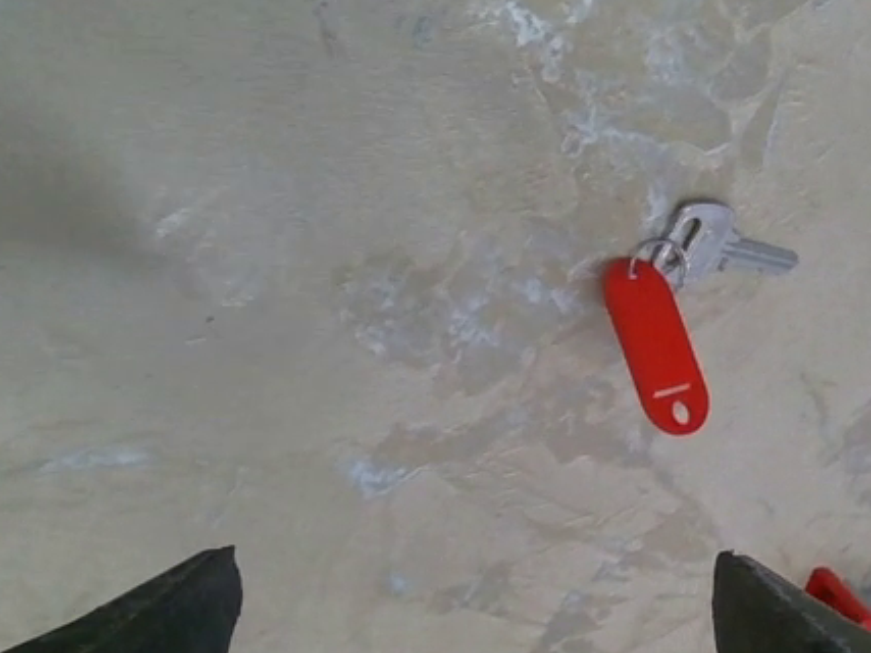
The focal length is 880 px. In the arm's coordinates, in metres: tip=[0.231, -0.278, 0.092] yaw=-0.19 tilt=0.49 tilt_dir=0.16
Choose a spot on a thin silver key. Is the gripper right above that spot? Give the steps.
Thin silver key: pixel (702, 225)
Where the gripper would land: (324, 323)
Offset right in the picture ≈ 0.105 m
Offset up in the picture ≈ 0.005 m
Picture right, in the arm's axes = (cos(yaw), sin(yaw)) = (cos(-0.19), sin(-0.19)) = (0.982, -0.189)
Picture up, in the arm's axes = (-sin(yaw), cos(yaw)) = (0.189, 0.982)
Move = offset right × picture right + offset up × picture up = 0.105 × (0.982, -0.189) + 0.005 × (0.189, 0.982) = (0.104, -0.015) m
Goal = tip + move = (0.231, -0.278) + (0.104, -0.015) = (0.335, -0.293) m
Distance to move = √(0.104² + (-0.015)²) = 0.105 m
Lined up (within 0.02 m)? 0.105 ≥ 0.02, so no
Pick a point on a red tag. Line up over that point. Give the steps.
Red tag: pixel (637, 290)
Where the gripper would land: (324, 323)
Offset right in the picture ≈ 0.080 m
Offset up in the picture ≈ -0.005 m (measured parallel to the ground, though from here the point appears above the landing spot)
Picture right, in the arm's axes = (cos(yaw), sin(yaw)) = (cos(-0.19), sin(-0.19)) = (0.982, -0.189)
Picture up, in the arm's axes = (-sin(yaw), cos(yaw)) = (0.189, 0.982)
Move = offset right × picture right + offset up × picture up = 0.080 × (0.982, -0.189) + (-0.005) × (0.189, 0.982) = (0.078, -0.020) m
Goal = tip + move = (0.231, -0.278) + (0.078, -0.020) = (0.309, -0.298) m
Distance to move = √(0.078² + (-0.020)²) = 0.081 m
Lined up to begin with (within 0.02 m)? 0.081 ≥ 0.02, so no
